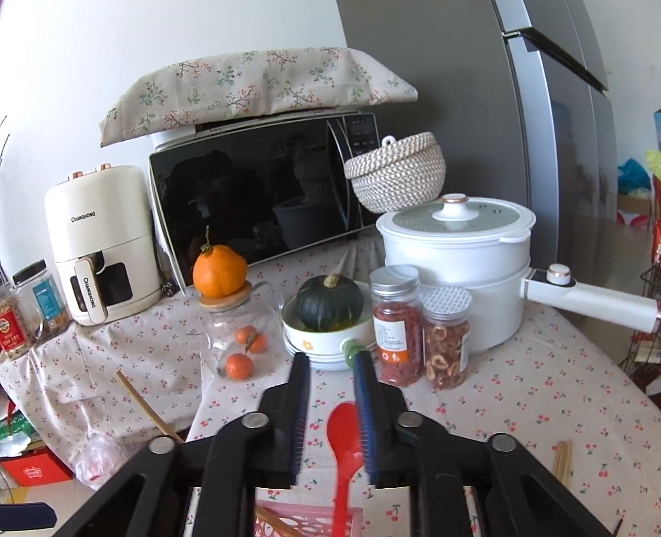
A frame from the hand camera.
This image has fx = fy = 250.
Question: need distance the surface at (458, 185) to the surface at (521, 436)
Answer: 59.0 centimetres

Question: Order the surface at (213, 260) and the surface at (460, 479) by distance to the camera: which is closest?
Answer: the surface at (460, 479)

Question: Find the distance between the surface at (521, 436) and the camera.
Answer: 25.4 centimetres

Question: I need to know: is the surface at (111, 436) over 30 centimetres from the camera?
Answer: yes

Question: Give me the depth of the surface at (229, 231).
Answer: 52.0 centimetres

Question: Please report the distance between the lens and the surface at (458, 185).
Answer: 67.6 centimetres

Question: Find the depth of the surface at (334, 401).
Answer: 37.2 centimetres

